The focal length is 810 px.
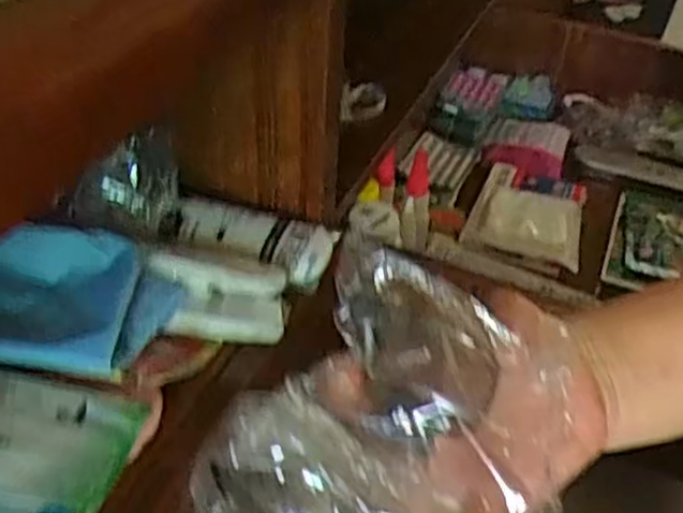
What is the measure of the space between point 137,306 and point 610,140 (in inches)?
23.87

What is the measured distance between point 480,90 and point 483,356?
701 mm

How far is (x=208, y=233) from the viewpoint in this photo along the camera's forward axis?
508 mm

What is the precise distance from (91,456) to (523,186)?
21.28 inches

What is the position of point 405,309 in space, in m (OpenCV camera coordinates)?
(0.021, 0.017, 0.259)

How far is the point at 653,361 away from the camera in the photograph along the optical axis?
0.33 metres

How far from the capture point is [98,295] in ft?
1.42

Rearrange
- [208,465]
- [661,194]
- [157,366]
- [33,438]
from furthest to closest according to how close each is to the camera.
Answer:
[661,194] → [157,366] → [33,438] → [208,465]

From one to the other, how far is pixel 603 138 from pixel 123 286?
1.981 ft

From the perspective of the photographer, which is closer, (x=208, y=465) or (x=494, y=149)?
(x=208, y=465)

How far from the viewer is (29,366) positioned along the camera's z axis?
396 mm

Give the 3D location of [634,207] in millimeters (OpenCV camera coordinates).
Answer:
(276, -46, 757)

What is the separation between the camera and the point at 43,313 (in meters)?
0.42

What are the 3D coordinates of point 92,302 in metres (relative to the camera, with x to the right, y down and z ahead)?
(-0.131, 0.024, 0.427)

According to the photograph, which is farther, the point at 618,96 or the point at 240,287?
the point at 618,96

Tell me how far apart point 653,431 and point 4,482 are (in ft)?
0.89

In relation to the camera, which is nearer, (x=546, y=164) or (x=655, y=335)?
(x=655, y=335)

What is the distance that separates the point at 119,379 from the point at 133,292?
0.180 feet

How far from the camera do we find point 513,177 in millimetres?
805

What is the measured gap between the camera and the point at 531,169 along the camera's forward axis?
0.83 meters

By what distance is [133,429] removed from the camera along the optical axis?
1.263 ft

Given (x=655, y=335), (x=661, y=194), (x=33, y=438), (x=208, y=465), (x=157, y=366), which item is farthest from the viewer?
(x=661, y=194)

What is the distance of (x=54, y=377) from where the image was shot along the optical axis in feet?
1.31
